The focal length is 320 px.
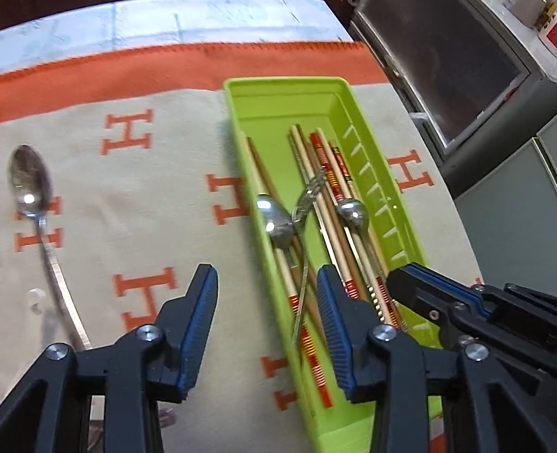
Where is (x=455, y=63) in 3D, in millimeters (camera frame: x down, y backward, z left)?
(-337, -541, -389)

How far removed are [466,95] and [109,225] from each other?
26.54 inches

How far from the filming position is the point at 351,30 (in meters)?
0.85

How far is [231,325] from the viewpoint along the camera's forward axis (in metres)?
0.21

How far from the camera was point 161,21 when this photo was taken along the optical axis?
12.18 inches

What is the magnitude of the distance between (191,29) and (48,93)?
18.3cm

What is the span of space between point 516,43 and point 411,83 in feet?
1.05

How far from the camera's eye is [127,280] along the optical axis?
201mm

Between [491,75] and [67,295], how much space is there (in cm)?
72.0

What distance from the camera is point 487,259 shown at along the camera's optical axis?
0.58 meters

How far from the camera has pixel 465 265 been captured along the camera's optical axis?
0.854 ft

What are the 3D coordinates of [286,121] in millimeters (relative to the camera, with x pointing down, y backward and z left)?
(-96, -279, -8)

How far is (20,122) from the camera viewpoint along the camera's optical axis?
0.22 meters

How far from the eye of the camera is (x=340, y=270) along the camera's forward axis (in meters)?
0.23

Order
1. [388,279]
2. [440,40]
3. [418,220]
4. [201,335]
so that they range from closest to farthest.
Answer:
[201,335] → [388,279] → [418,220] → [440,40]

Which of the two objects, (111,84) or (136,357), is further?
(111,84)

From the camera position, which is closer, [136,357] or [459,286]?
[136,357]

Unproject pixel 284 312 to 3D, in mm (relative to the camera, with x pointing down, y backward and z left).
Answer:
(49, -178, -4)

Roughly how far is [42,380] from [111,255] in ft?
0.53

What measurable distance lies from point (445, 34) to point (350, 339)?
731 mm

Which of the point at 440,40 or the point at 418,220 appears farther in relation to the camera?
the point at 440,40

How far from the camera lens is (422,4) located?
22.14 inches

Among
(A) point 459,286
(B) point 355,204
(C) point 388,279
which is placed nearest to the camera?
(A) point 459,286
